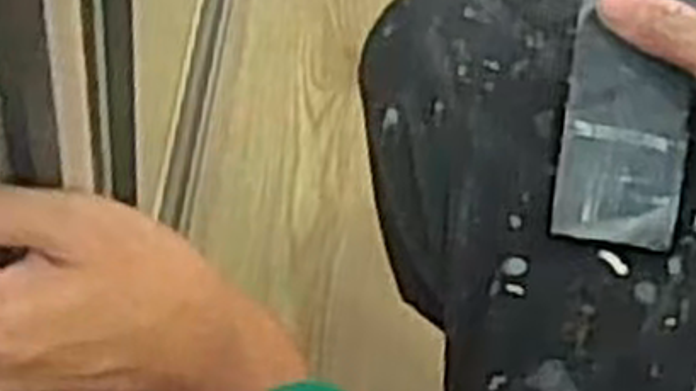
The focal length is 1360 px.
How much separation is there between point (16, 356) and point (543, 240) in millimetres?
213

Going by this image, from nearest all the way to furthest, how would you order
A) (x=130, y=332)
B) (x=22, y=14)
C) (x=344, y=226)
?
(x=22, y=14)
(x=130, y=332)
(x=344, y=226)

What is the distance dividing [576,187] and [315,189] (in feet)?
1.431

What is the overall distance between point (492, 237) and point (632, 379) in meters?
0.080

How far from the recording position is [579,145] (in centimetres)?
54.3

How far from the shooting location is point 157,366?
47.1 cm

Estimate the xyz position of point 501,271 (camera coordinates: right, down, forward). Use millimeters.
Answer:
(61, 30, 552)

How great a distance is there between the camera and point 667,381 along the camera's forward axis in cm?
51.4

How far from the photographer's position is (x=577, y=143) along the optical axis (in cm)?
54.3

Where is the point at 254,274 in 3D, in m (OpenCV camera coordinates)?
(-0.064, 0.054, 0.934)

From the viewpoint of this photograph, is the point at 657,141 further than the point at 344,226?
No

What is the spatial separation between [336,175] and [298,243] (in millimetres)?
59

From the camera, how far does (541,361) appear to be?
0.531 m

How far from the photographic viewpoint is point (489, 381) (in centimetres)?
54.0

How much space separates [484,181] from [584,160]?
4.6 cm

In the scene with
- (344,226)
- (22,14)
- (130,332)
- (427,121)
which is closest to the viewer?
(22,14)

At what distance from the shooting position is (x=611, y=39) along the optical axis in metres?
0.535

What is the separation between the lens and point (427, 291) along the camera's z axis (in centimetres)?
64.6

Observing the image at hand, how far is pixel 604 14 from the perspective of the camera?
53.3 centimetres

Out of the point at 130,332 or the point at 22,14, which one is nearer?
the point at 22,14

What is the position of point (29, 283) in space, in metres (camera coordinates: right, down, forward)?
(-0.108, 0.030, 0.459)

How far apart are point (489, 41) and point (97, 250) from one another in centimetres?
20.5

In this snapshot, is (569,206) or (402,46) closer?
(569,206)
